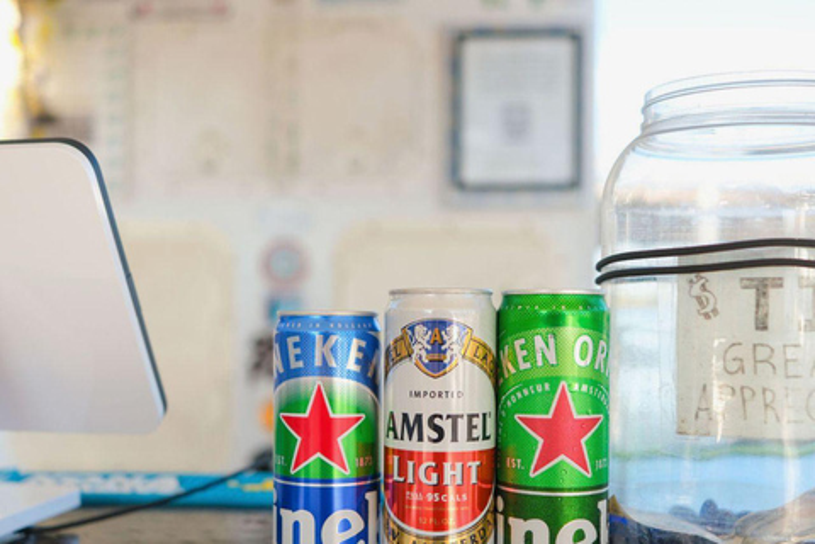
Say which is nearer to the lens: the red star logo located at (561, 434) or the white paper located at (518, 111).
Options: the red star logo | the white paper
the red star logo
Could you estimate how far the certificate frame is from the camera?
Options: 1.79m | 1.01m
1.79m
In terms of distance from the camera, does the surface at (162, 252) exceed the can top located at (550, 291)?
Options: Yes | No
Yes
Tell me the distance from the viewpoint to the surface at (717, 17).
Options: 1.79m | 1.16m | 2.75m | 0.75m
1.79m
